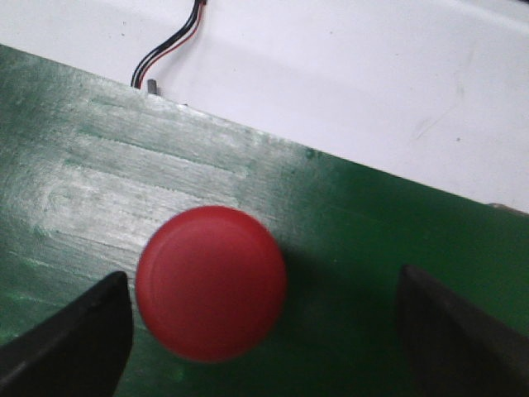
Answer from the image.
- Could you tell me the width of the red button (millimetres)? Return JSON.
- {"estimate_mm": 41}
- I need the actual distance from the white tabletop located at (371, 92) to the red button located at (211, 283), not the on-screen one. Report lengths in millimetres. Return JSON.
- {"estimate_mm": 203}
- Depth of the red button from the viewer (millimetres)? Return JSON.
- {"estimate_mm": 110}
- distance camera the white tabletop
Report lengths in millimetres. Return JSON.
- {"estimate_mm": 270}
